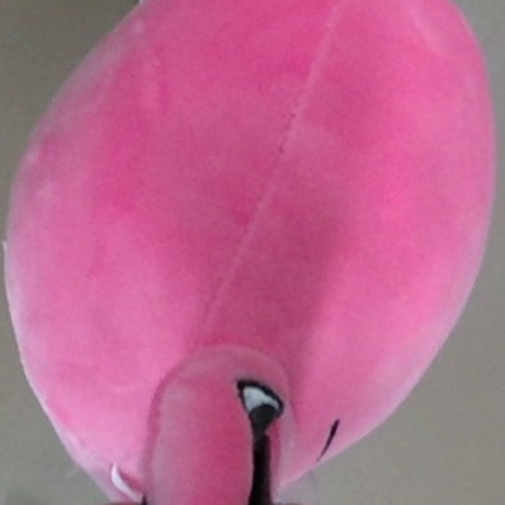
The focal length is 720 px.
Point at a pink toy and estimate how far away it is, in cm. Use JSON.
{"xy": [249, 210], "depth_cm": 16.7}
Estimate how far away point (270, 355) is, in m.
0.155
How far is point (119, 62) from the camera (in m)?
0.185
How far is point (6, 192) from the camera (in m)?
0.624
